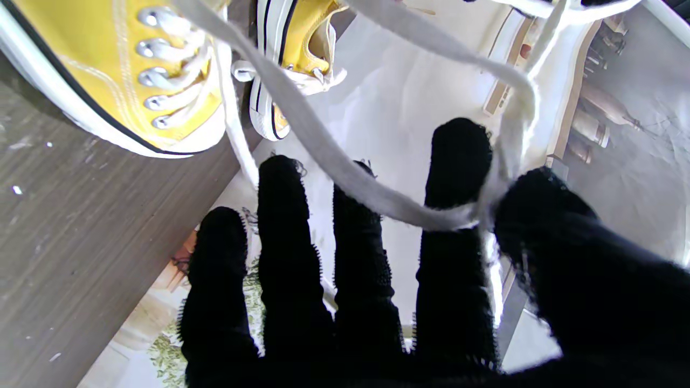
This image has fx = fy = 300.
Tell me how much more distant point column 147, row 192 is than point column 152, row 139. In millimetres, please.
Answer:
116 millimetres
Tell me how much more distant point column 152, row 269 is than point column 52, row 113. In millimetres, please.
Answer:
263 millimetres
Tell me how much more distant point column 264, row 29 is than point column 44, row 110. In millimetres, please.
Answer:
112 millimetres
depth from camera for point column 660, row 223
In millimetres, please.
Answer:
730 millimetres
